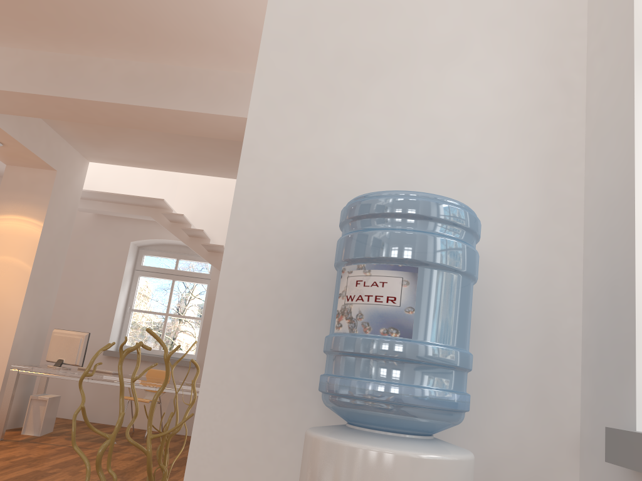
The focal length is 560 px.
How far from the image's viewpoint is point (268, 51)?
1.93 meters

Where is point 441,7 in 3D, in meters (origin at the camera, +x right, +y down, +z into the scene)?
(0.43, -0.82, 1.96)

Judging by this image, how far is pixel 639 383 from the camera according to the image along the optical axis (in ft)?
4.43

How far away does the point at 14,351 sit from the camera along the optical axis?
6.21 metres

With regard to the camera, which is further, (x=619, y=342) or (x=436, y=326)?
(x=619, y=342)

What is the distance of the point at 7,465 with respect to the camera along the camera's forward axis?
179 inches

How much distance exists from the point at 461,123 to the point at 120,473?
4376 mm

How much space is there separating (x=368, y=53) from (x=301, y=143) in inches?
16.0

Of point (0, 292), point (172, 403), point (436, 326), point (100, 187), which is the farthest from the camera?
point (100, 187)

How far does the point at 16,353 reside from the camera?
20.5 ft

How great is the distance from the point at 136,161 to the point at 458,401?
6618 mm

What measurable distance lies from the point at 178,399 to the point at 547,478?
6965mm

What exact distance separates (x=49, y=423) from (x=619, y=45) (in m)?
6.71

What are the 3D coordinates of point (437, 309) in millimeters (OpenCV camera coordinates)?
(269, 159, 1286)

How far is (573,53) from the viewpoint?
6.26 feet

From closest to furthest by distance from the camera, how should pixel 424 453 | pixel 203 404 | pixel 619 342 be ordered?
pixel 424 453, pixel 619 342, pixel 203 404

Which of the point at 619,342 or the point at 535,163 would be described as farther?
the point at 535,163

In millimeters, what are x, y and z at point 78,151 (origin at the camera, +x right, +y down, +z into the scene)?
(-3092, -1129, 7077)

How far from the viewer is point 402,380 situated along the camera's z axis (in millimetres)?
1237

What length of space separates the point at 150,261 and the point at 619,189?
9.81 m

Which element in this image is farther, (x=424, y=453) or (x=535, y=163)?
(x=535, y=163)

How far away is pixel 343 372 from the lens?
1302 millimetres

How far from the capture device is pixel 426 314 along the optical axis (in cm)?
128
